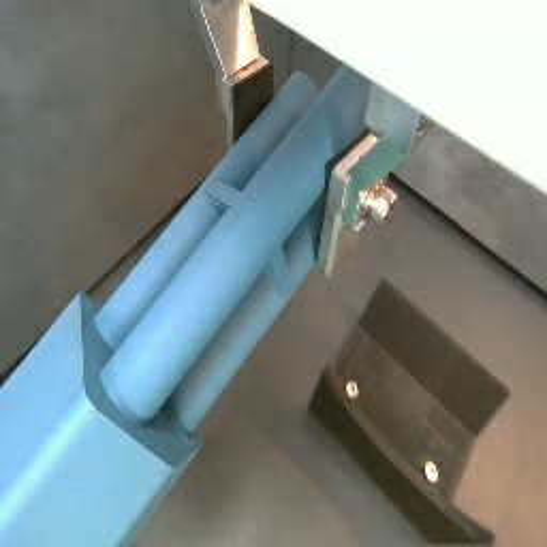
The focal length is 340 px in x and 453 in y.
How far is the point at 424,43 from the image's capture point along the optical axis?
2.60 inches

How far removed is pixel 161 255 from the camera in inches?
5.05

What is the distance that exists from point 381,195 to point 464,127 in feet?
0.16

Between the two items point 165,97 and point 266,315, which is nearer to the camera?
point 266,315

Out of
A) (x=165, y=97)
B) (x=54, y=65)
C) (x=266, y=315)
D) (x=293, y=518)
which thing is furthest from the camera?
(x=165, y=97)

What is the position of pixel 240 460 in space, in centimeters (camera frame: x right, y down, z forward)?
(-2.2, 11.2, 27.1)

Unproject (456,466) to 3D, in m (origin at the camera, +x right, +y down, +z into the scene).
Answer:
(0.152, 0.115, 0.267)

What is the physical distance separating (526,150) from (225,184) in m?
0.09

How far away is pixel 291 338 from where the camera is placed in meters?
0.31

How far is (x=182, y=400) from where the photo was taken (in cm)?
13.1

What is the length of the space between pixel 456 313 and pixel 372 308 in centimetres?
9.5

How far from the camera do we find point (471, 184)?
0.35 metres

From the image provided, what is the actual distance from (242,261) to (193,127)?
0.29 m

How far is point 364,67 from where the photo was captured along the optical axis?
77mm

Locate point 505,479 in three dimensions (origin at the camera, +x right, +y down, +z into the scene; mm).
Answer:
(195, 125, 271)

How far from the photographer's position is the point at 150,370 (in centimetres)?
10.1

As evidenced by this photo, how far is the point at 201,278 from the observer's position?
0.11 m

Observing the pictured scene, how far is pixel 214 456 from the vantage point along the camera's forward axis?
0.27 meters

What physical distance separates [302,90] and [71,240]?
0.26 metres

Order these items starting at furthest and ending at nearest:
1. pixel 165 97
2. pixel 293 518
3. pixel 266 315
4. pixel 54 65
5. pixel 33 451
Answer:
pixel 165 97, pixel 54 65, pixel 293 518, pixel 266 315, pixel 33 451

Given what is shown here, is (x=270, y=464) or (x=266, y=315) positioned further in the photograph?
(x=270, y=464)

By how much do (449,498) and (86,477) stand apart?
269 mm

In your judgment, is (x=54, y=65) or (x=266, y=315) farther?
(x=54, y=65)
